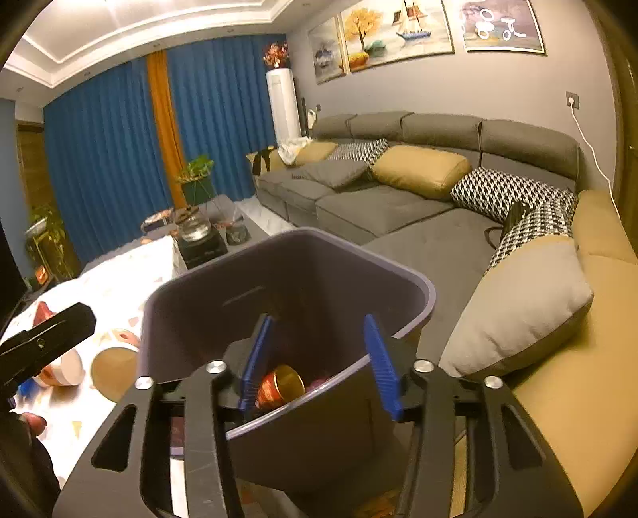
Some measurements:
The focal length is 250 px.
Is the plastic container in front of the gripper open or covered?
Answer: The container is open.
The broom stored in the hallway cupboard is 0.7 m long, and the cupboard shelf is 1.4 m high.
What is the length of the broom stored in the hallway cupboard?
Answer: The broom is 0.7 m long.
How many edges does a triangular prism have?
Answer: Nine edges.
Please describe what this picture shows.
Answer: A gripper is positioned at a plastic bin in a living room furnished with a large sectional sofa, cushions, a covered table, curtains and framed wall pictures.
In this picture, how far from the camera is the point at (120,160)? A rough figure will do.
Answer: about 2.14 metres
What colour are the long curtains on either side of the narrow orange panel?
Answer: Blue.
If I'm looking through this camera, how far away is the bin located at (414,279)? A rough figure will do.
Answer: about 0.18 metres
Answer this for the image: the point at (313,463) closer to the camera than the point at (347,281)?
Answer: yes
